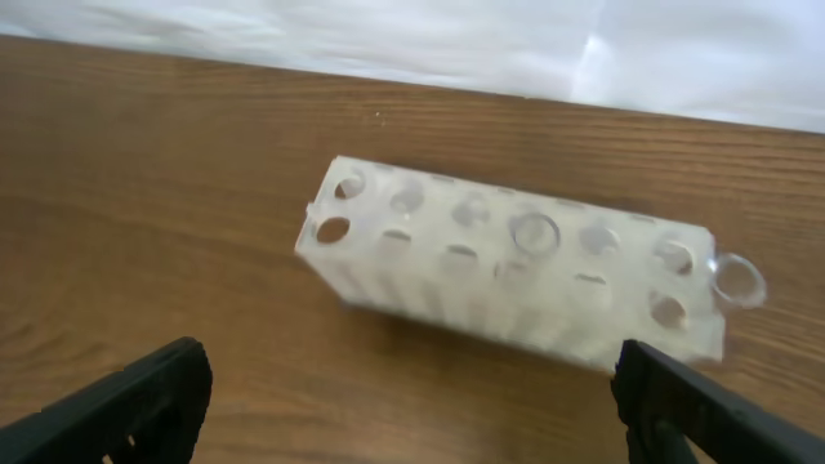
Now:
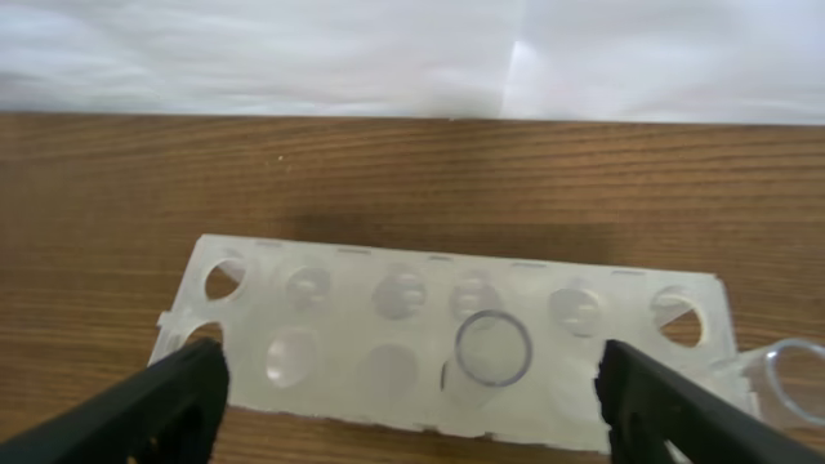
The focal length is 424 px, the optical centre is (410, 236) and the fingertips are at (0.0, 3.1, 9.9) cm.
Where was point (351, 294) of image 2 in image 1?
[437, 209]
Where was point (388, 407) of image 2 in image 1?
[454, 285]
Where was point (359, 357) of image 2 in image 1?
[438, 251]
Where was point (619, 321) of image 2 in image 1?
[629, 254]
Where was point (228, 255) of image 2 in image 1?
[353, 173]
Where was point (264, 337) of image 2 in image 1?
[376, 230]
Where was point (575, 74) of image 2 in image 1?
[639, 69]
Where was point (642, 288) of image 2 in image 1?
[651, 231]
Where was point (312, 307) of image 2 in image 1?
[408, 216]
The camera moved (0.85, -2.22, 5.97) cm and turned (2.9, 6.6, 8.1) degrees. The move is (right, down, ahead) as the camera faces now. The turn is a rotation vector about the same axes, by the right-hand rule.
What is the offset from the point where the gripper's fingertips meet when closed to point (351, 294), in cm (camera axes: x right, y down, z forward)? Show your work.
Match in image 1: (437, 209)
Lens distortion: small
Without the rotation = (437, 209) rotated by (-2.9, -6.6, -8.1) degrees = (386, 230)
Parallax in y = 230 − 294 = -64 px
Pixels from centre = 230 − 236 = -6 px
Depth = (focal length × move down − pixels from centre × move ahead) ÷ parallax = (424 × (-2.22) − (-6) × 5.97) ÷ (-64) = (-941.28 − (-35.82)) ÷ (-64) = -905.46 ÷ (-64) = 14.1 cm
Right of the camera = (x − centre x) × depth ÷ focal length = (351 − 410) × 14.1 ÷ 424 = -2.0 cm
Down from the camera = (y − centre y) × depth ÷ focal length = (294 − 236) × 14.1 ÷ 424 = 1.9 cm
From the fingertips = (right, down, depth) − fingertips = (-2.0, 1.9, 14.1) − (0.0, 3.1, 9.9) = (-2.0, -1.2, 4.2) cm
Would closing now pinch that exact spot? no
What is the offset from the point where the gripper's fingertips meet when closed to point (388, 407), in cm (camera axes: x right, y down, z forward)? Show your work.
Match in image 1: (454, 285)
Lens distortion: small
Without the rotation = (454, 285) rotated by (-2.9, -6.6, -8.1) degrees = (413, 303)
Parallax in y = 303 − 407 = -104 px
Pixels from centre = 303 − 236 = 67 px
Depth = (focal length × move down − pixels from centre × move ahead) ÷ parallax = (424 × (-2.22) − 67 × 5.97) ÷ (-104) = (-941.28 − 399.99) ÷ (-104) = -1341.27 ÷ (-104) = 12.9 cm
Right of the camera = (x − centre x) × depth ÷ focal length = (388 − 410) × 12.9 ÷ 424 = -0.7 cm
Down from the camera = (y − centre y) × depth ÷ focal length = (407 − 236) × 12.9 ÷ 424 = 5.2 cm
From the fingertips = (right, down, depth) − fingertips = (-0.7, 5.2, 12.9) − (0.0, 3.1, 9.9) = (-0.7, 2.1, 3.0) cm
Would closing now pinch that exact spot? no
